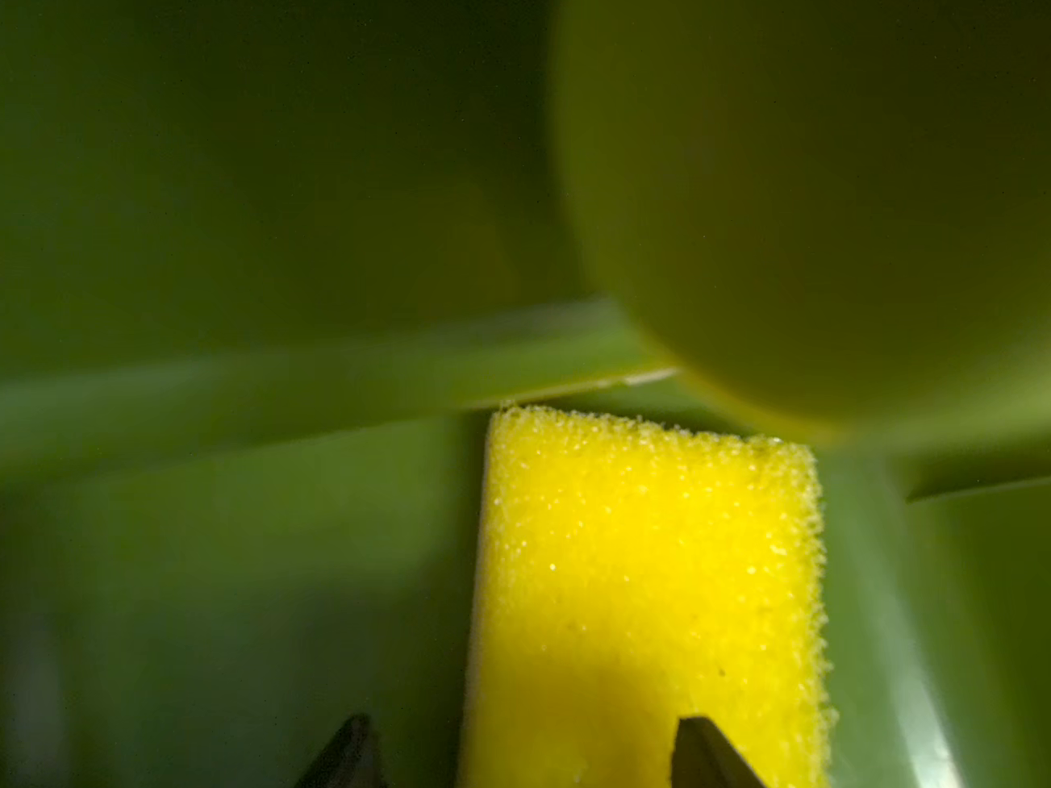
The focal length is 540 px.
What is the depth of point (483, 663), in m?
0.096
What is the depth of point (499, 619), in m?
0.097
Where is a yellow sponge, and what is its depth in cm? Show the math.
Position in the image: (647, 607)
Edge pixels: (473, 632), (819, 632)
Size in the image = 819 − 473 = 346 px
Physical size ≈ 6.7 cm
Distance = focal length × physical size / size in the image = 540 × 6.7 / 346 = 10.5 cm
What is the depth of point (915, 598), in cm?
12.9
